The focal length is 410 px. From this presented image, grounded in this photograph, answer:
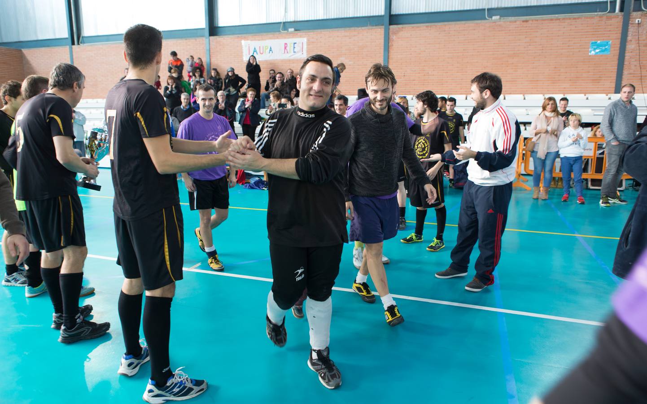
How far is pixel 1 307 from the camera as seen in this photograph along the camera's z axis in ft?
12.6

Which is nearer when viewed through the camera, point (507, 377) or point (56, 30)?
point (507, 377)

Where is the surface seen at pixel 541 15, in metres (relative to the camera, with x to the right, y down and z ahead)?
(7.21, -6.16, 13.55)

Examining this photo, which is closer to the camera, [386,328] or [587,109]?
[386,328]

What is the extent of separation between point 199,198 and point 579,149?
8133 mm

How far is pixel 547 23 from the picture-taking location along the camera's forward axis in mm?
13414

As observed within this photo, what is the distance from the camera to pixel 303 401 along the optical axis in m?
2.58

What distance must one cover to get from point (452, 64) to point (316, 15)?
18.1ft

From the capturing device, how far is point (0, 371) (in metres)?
2.89

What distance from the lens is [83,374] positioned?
284 cm

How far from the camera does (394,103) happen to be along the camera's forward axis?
396cm

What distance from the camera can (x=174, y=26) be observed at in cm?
1773

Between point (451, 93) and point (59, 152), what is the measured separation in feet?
45.9

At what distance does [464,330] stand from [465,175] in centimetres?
725

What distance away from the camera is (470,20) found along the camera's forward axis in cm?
1420

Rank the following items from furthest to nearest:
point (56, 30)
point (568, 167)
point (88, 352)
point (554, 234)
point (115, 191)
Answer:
point (56, 30), point (568, 167), point (554, 234), point (88, 352), point (115, 191)

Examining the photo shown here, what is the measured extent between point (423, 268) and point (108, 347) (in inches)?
132

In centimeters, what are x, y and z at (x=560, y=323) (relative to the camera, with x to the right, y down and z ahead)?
(206, 106, 357)

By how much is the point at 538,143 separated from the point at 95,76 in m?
19.1

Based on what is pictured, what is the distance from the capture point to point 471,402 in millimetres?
2570

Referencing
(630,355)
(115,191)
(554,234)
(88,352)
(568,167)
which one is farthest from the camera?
(568,167)

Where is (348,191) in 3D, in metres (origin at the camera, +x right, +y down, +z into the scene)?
(0.22, -0.09, 3.60)

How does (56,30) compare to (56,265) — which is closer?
(56,265)
